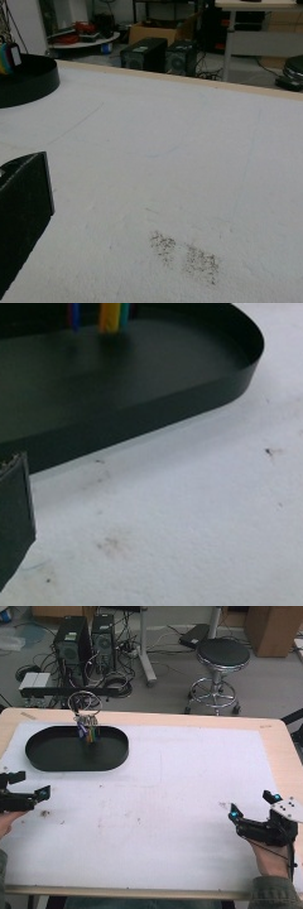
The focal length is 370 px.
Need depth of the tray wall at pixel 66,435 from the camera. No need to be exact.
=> About 20 cm from the camera.
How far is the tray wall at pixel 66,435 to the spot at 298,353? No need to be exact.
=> Around 26 cm, point to point.
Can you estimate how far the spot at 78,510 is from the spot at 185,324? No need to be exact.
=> I'd say 23 cm.
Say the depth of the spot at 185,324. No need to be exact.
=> Its depth is about 35 cm.
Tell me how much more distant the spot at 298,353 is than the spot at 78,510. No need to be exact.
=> I'd say 16 cm.
